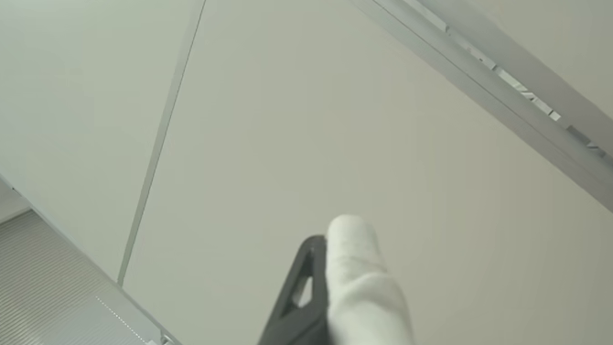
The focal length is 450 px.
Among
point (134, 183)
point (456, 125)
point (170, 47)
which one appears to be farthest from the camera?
point (134, 183)

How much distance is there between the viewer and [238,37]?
0.629 metres

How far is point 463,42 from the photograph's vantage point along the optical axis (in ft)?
1.590

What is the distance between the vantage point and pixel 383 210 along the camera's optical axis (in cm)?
61.6

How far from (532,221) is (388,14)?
0.973 ft

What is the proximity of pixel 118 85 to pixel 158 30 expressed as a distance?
0.483 ft

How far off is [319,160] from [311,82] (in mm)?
109

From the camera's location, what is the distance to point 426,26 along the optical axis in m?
0.496

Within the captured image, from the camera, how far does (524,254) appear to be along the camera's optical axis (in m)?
0.548

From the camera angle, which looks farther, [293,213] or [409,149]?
[293,213]

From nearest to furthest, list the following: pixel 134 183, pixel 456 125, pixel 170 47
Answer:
pixel 456 125 → pixel 170 47 → pixel 134 183

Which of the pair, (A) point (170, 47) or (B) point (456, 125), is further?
(A) point (170, 47)

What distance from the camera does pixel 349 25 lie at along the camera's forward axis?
1.780ft

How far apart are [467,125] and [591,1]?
0.550ft

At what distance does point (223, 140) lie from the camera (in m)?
0.714

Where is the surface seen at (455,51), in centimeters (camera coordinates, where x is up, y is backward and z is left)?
(13.0, -49.0, -16.0)

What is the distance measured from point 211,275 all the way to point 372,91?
49.9cm

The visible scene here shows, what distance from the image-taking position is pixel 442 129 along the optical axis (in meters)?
0.536

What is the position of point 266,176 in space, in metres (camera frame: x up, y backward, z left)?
(-0.007, -0.699, 0.062)

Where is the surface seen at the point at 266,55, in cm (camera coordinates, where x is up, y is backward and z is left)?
(15.5, -61.8, 5.3)

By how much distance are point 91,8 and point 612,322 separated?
2.869ft

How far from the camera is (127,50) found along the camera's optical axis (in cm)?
74.2
